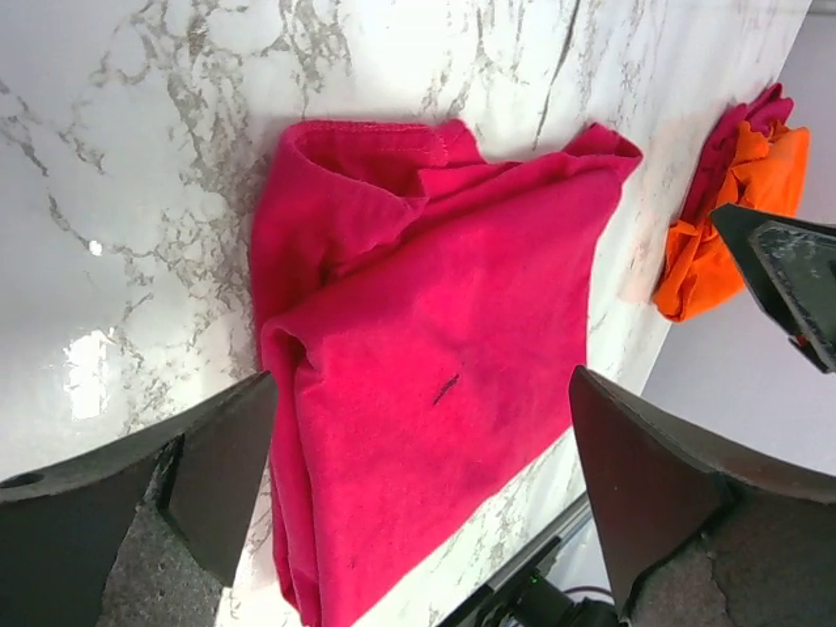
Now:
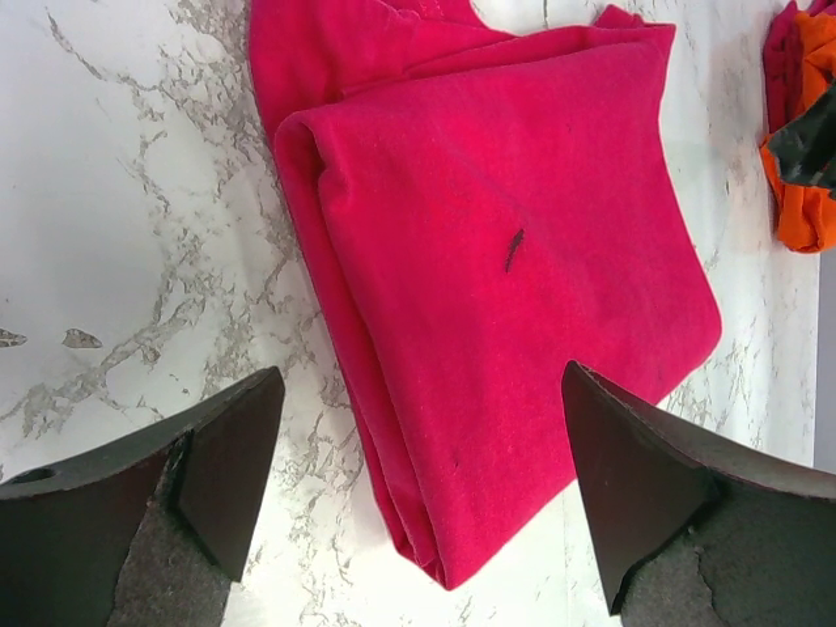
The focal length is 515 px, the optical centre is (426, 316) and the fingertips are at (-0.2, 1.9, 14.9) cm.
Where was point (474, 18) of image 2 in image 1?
[474, 154]
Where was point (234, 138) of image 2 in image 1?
[219, 289]
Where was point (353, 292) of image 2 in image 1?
[305, 452]
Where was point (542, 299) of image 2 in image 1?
[455, 420]
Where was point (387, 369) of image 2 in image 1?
[318, 509]
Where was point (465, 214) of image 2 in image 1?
[412, 365]
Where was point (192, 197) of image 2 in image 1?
[167, 349]
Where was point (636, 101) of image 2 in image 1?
[586, 232]
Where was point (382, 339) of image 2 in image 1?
[320, 488]
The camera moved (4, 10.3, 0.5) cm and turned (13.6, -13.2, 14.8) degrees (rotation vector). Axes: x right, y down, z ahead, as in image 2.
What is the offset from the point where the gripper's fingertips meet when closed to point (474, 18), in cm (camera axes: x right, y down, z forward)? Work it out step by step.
Match in image 1: (474, 154)
Lens distortion: small
With the camera's turn undone = (474, 154) rotated by (-13.6, 13.2, -14.8) degrees = (564, 255)
Shift in y = 255 - 18 = 237 px
Pixels from centre = 255 - 316 = -61 px
Depth = (focal length × move down - pixels from centre × move ahead) / shift = (515 × 10.3 - (-61) × 0.5) / 237 = (5304.5 - (-30.5)) / 237 = 5335 / 237 = 22.5 cm
Right of the camera = (x - centre x) × depth / focal length = (474 - 426) × 22.5 / 515 = 2.1 cm
Down from the camera = (y - centre y) × depth / focal length = (18 - 316) × 22.5 / 515 = -13.0 cm
From the fingertips = (right, down, depth) - fingertips = (2.1, -13.0, 22.5) - (-0.2, 1.9, 14.9) = (2.3, -14.9, 7.6) cm
Would the fingertips close on that exact spot? no
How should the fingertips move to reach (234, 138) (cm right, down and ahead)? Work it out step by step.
Match in image 1: (219, 289)
Lens distortion: small
With the camera's turn undone = (219, 289) rotated by (-13.6, 13.2, -14.8) degrees = (358, 447)
Shift in y = 447 - 138 = 309 px
Pixels from centre = 447 - 316 = 131 px
Depth = (focal length × move down - pixels from centre × move ahead) / shift = (515 × 10.3 - 131 × 0.5) / 309 = (5304.5 - 65.5) / 309 = 5239 / 309 = 17.0 cm
Right of the camera = (x - centre x) × depth / focal length = (234 - 426) × 17.0 / 515 = -6.3 cm
Down from the camera = (y - centre y) × depth / focal length = (138 - 316) × 17.0 / 515 = -5.9 cm
From the fingertips = (right, down, depth) - fingertips = (-6.3, -5.9, 17.0) - (-0.2, 1.9, 14.9) = (-6.1, -7.8, 2.1) cm
Would the fingertips close on that exact spot? no
